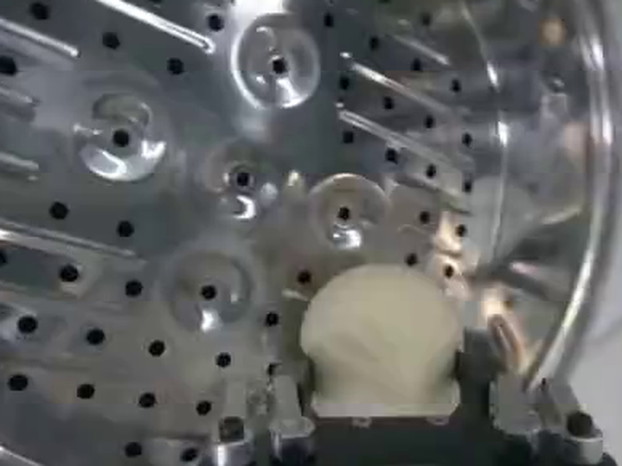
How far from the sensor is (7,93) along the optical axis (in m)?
0.201

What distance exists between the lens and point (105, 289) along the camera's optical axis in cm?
21.9

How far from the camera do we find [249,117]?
230mm

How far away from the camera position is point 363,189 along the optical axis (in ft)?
0.819

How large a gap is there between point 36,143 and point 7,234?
36mm

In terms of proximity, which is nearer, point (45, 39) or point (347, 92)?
point (45, 39)

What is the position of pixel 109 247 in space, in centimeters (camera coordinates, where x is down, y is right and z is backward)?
(0.6, -8.0, -21.8)

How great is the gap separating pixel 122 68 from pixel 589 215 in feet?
0.660

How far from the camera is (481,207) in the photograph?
10.48 inches

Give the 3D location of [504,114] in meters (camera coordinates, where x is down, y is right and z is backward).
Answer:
(-0.061, 0.100, -0.264)

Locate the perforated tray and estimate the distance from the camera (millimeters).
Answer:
[87, 168], 212 millimeters

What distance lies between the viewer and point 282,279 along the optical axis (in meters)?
0.242

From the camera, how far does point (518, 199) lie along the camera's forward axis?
255 millimetres

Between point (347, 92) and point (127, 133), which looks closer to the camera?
point (127, 133)

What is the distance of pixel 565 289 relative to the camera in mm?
221

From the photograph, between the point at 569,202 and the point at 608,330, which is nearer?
the point at 569,202

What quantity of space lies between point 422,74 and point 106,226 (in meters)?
0.159

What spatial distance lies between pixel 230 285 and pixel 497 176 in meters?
0.147
